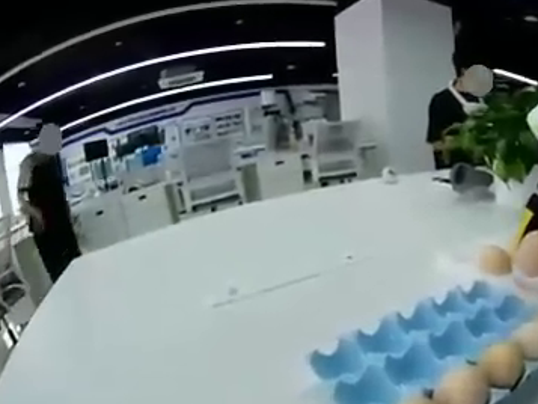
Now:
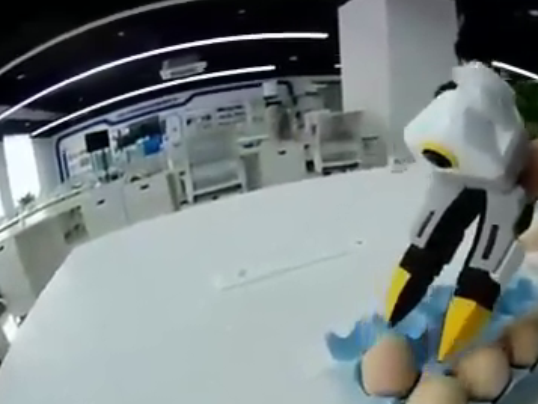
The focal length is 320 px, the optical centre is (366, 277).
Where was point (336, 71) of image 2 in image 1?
[334, 80]
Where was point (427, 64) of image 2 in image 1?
[424, 71]
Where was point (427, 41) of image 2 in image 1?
[423, 48]
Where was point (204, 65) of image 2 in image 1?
[202, 74]
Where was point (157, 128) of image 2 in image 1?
[156, 138]
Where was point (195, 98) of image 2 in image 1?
[193, 108]
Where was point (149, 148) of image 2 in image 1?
[148, 158]
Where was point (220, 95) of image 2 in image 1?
[218, 104]
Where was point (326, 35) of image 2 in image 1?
[323, 44]
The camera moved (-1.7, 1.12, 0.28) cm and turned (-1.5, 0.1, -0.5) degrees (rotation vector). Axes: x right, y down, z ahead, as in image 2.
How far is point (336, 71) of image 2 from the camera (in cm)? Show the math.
Same point in image 1: (334, 80)
Lens distortion: too large to triangulate
Depth by eye ≈ 477.8 cm
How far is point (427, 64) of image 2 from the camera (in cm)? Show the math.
Same point in image 1: (424, 71)
Lens distortion: too large to triangulate
Depth by eye ≈ 270.9 cm
